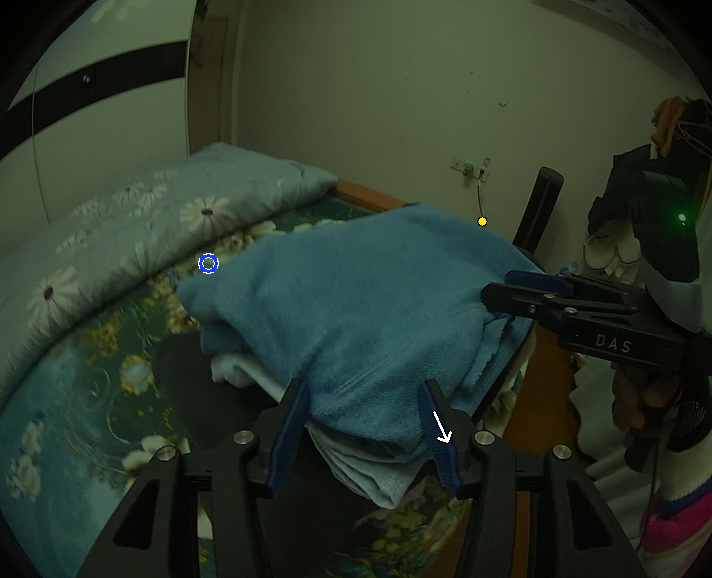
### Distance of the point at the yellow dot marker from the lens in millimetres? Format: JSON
{"result_mm": 1587}

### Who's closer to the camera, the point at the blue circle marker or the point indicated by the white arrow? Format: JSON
{"result": "point indicated by the white arrow"}

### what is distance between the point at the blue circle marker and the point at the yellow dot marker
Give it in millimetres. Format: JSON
{"result_mm": 1631}

